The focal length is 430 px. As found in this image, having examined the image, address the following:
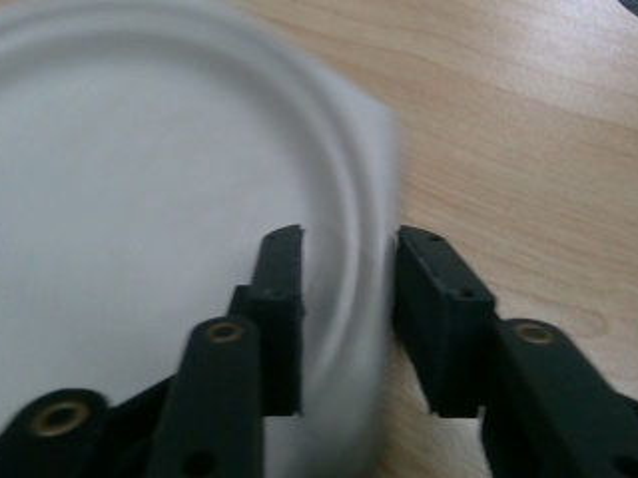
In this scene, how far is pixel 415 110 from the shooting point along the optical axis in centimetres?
13.3

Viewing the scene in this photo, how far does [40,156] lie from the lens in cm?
11.7

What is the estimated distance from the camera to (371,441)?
85 mm

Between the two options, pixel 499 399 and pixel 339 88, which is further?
pixel 339 88

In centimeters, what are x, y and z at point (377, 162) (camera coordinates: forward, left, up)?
(10.4, -1.4, 1.8)

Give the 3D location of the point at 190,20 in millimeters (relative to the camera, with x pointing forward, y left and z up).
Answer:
(124, 37, 63)

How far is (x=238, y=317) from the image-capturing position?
0.232 feet

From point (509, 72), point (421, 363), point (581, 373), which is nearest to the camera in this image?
point (581, 373)

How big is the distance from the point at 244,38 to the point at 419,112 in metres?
0.056

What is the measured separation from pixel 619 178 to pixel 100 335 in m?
0.144

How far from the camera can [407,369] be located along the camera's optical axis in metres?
0.091

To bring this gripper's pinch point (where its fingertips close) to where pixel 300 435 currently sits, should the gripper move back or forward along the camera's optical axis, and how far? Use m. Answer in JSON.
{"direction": "back", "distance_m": 0.029}

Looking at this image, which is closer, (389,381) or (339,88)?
(389,381)

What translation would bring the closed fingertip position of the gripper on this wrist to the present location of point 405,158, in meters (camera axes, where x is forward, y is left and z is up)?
(0.015, -0.018, 0.030)

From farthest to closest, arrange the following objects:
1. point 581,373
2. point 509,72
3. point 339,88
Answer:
point 509,72 > point 339,88 > point 581,373

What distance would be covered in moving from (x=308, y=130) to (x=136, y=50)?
0.206 feet

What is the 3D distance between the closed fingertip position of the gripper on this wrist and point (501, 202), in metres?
0.048

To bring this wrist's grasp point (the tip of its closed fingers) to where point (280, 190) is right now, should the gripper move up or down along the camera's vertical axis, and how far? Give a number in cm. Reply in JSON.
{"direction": "up", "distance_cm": 1.8}

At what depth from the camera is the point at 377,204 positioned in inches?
3.91

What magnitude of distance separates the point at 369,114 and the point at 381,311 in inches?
2.02

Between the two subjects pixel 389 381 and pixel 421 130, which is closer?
pixel 389 381

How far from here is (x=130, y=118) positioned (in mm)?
121

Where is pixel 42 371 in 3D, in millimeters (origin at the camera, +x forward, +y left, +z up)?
(93, 60, -29)

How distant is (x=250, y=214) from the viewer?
0.104 meters

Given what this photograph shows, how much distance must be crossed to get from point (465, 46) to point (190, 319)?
120 mm

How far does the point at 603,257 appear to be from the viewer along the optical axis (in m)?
0.117

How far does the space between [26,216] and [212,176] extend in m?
0.048
